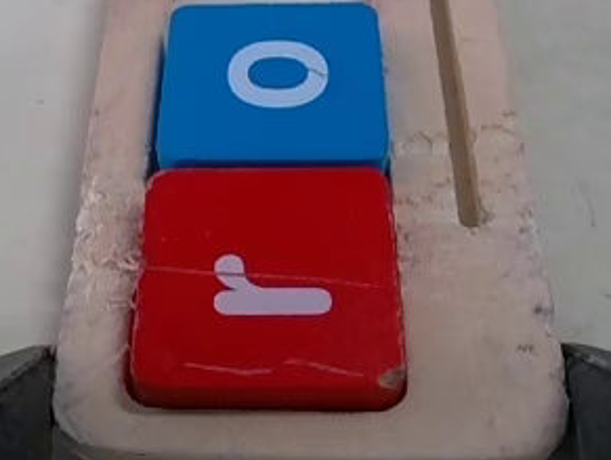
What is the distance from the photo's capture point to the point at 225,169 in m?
0.108

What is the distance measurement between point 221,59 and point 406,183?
0.032 m

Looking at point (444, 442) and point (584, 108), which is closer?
point (444, 442)

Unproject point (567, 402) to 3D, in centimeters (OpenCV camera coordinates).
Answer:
(3.0, 2.0, 9.7)

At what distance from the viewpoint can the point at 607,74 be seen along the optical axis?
13.4cm

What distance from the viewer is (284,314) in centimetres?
9.5

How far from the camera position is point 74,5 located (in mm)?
145

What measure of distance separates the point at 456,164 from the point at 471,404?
0.118 feet

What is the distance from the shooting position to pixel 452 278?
10.4cm

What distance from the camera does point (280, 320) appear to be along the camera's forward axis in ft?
0.310

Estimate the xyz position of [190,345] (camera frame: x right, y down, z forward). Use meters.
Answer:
(-0.013, 0.013, 0.092)

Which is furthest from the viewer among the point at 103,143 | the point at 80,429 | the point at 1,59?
the point at 1,59

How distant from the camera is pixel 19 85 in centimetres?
13.2

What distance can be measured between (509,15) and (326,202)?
0.184ft

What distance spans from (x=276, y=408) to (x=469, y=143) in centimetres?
4.9

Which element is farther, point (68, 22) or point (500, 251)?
point (68, 22)

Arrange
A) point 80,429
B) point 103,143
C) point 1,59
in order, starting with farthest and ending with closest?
point 1,59
point 103,143
point 80,429

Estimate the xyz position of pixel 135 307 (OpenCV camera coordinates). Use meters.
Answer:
(-0.020, 0.009, 0.097)

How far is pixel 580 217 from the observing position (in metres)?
0.117

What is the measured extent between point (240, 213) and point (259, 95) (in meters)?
0.022

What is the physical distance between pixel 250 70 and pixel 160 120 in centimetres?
1.6

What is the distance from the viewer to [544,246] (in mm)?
114

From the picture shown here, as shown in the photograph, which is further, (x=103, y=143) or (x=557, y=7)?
(x=557, y=7)
